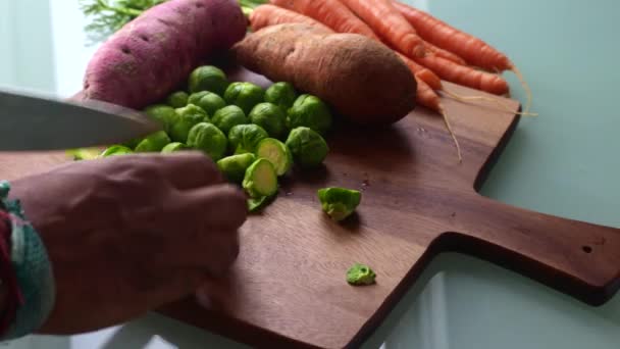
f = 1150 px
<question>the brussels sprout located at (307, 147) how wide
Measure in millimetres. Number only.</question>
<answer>28</answer>
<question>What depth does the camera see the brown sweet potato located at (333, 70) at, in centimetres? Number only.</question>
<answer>90.9</answer>
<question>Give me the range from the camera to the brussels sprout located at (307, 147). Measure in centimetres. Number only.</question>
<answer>86.0</answer>
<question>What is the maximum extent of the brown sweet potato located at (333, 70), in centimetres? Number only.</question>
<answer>14.5</answer>
